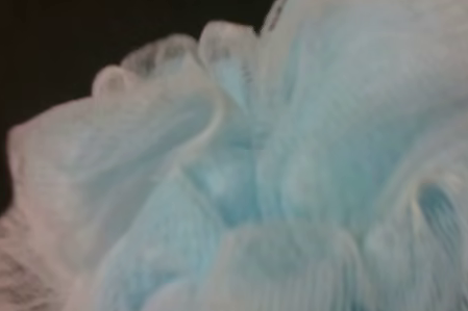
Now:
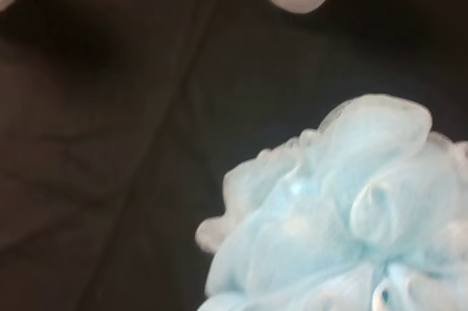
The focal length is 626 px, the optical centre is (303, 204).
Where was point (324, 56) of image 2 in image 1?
out of view
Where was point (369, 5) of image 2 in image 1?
out of view
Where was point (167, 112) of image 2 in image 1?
out of view
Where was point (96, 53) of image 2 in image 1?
out of view
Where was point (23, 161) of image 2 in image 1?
out of view
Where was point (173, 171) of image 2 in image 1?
out of view
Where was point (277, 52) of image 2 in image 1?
out of view
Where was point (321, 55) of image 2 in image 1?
out of view
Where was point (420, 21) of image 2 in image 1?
out of view
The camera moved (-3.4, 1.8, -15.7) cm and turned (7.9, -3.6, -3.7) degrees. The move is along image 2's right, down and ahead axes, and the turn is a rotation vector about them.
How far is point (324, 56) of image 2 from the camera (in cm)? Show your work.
Match in image 1: out of view, so can't triangulate
Estimated depth ≈ 39.6 cm
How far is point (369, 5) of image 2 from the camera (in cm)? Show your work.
Match in image 1: out of view, so can't triangulate
Estimated depth ≈ 40.2 cm
